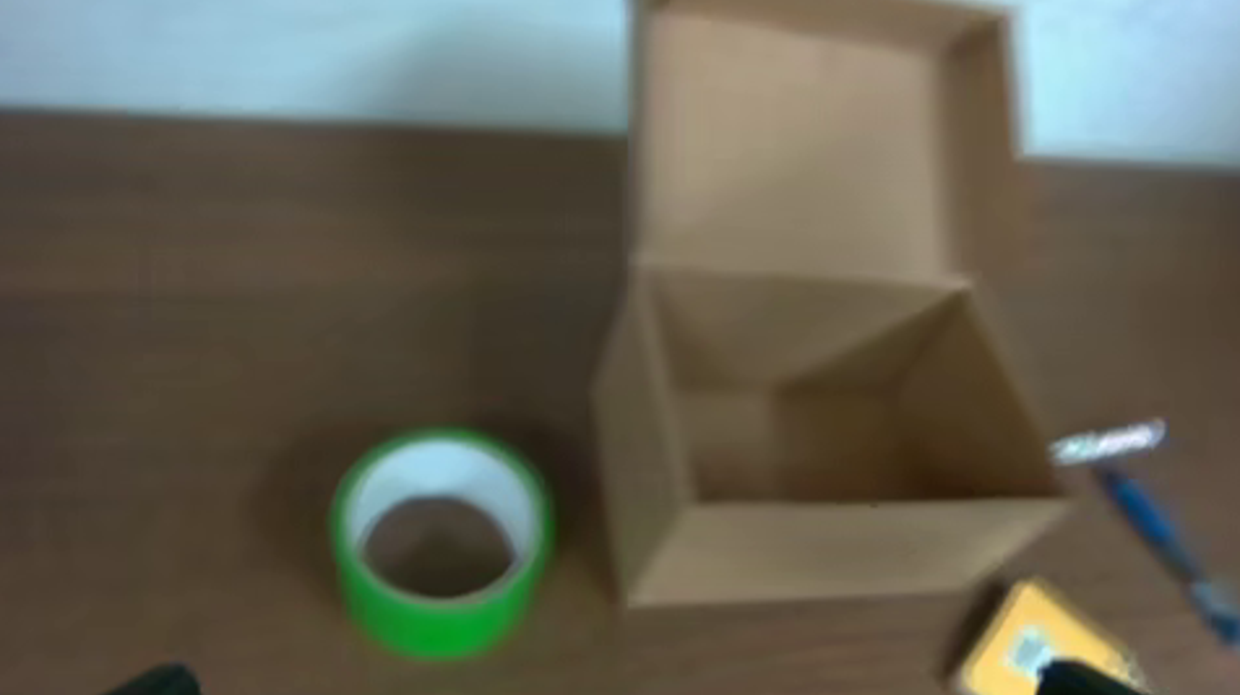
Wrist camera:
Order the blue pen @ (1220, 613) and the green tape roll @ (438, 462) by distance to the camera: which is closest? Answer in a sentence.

Of the blue pen @ (1220, 613) and the green tape roll @ (438, 462), the shallower in depth is the green tape roll.

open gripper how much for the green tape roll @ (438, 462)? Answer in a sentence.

The true width of the green tape roll @ (438, 462) is 89 millimetres.

